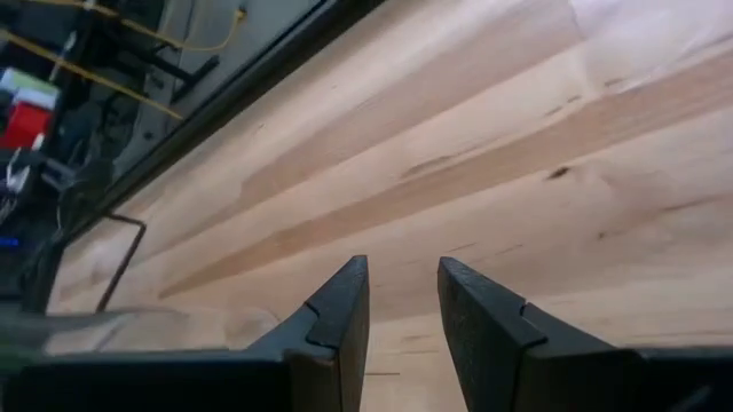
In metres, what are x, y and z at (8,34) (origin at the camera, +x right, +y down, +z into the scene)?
(-2.331, -1.093, 2.352)

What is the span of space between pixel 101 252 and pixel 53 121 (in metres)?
2.026

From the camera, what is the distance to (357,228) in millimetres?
183

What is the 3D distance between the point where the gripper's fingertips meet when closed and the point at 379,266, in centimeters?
6.0

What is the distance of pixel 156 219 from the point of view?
36.7 cm

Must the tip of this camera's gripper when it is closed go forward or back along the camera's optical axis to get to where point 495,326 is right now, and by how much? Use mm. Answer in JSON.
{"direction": "back", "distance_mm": 42}

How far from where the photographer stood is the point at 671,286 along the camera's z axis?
0.328ft

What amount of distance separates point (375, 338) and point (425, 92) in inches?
4.58

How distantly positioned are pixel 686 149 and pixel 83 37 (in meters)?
2.997

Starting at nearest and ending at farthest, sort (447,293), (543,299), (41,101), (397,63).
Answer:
(447,293) → (543,299) → (397,63) → (41,101)

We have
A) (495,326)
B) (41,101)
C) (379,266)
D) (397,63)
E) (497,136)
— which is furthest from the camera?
(41,101)

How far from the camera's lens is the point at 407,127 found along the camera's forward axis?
181mm

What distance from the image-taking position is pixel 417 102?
0.181m

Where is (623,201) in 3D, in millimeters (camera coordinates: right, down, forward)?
(77, -1, 113)

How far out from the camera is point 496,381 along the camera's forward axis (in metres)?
0.068

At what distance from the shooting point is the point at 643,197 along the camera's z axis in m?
0.110

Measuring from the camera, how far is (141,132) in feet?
10.872

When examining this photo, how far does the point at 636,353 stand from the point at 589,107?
4.50 inches

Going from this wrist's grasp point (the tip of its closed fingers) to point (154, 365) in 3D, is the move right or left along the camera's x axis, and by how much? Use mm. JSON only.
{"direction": "left", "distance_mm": 31}

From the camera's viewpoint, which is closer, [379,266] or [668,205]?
[668,205]

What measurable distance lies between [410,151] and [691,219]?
4.16 inches

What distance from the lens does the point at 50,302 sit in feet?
1.813

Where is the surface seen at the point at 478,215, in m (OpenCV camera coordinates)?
(0.040, 0.004, 0.143)

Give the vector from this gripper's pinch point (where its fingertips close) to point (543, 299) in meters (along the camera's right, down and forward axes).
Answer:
(0.045, 0.012, 0.010)

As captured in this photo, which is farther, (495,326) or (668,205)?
(668,205)

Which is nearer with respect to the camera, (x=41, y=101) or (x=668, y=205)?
(x=668, y=205)

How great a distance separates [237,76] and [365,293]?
252mm
